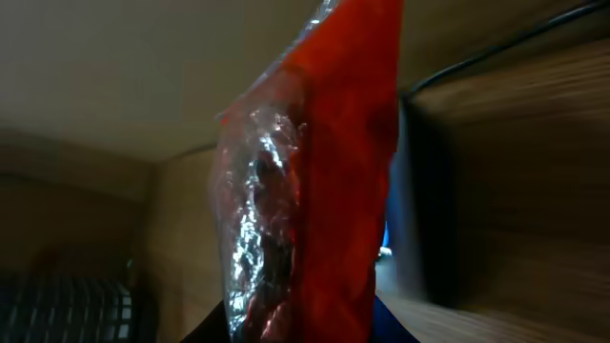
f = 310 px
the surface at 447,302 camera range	18 centimetres
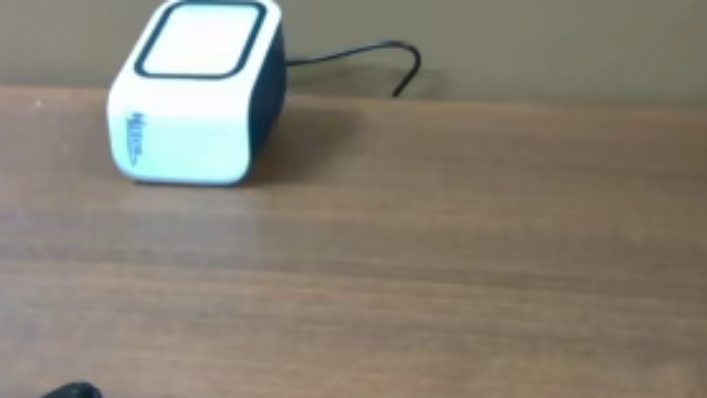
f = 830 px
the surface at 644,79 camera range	59 centimetres
